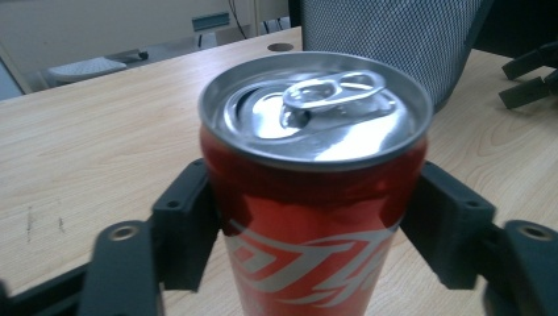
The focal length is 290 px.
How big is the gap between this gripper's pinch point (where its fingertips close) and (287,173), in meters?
0.05

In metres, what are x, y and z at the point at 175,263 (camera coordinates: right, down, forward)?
(-0.027, 0.027, 0.073)

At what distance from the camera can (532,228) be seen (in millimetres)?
64

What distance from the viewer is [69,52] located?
4.159 ft

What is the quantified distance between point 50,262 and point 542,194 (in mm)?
395

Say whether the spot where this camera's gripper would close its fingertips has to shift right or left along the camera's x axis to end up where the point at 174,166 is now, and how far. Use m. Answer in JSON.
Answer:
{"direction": "left", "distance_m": 0.113}

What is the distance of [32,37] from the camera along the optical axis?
1.17 m

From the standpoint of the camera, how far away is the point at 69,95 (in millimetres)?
408

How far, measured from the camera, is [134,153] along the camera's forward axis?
0.30m

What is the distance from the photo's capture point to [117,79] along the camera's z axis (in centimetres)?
44.7

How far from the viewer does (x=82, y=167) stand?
28.5 cm

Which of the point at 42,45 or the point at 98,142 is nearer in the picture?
the point at 98,142

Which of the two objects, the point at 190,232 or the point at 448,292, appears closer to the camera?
the point at 190,232

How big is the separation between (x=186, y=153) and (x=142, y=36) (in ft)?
4.51

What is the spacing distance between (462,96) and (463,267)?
0.38 metres

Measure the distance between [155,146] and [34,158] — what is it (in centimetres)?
12.5

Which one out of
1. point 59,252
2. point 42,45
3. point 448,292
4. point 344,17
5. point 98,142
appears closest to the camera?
point 448,292

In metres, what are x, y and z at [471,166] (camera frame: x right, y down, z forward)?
(0.185, 0.008, 0.272)

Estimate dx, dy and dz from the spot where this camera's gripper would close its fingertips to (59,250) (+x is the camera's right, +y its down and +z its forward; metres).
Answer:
(-0.174, 0.062, 0.098)

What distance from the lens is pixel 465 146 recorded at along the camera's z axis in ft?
0.97

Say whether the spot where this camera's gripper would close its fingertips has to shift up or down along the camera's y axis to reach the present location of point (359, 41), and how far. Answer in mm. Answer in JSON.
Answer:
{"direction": "up", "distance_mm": 124}

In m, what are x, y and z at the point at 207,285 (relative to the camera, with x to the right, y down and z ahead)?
(-0.048, 0.085, 0.190)

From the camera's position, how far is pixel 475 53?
1.610ft

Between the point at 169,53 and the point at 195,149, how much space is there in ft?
7.26

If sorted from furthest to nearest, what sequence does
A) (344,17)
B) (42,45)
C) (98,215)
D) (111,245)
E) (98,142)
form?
(42,45) → (98,142) → (344,17) → (98,215) → (111,245)

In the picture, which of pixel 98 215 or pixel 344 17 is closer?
pixel 98 215

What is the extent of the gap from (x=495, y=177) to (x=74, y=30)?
5.165 feet
